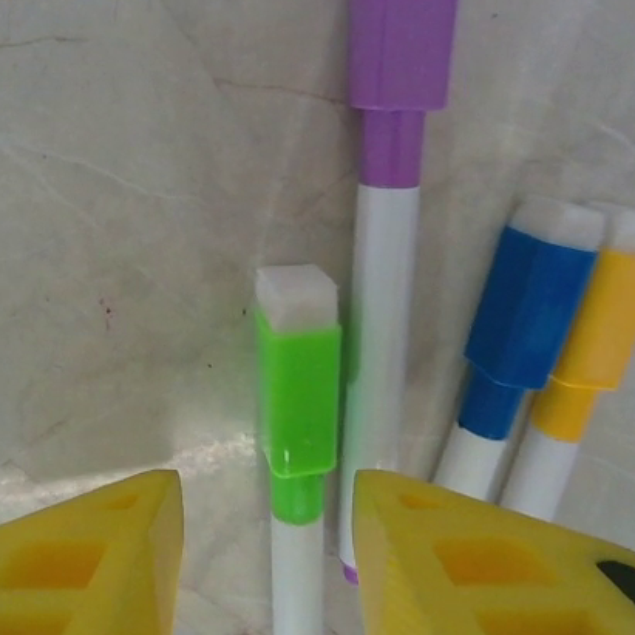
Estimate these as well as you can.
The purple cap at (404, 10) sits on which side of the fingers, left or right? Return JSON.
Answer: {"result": "right"}
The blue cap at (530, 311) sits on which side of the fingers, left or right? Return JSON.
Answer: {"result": "right"}
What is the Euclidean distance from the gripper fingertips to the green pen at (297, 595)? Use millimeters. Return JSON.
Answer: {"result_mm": 28}
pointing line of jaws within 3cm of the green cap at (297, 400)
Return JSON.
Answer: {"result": true}
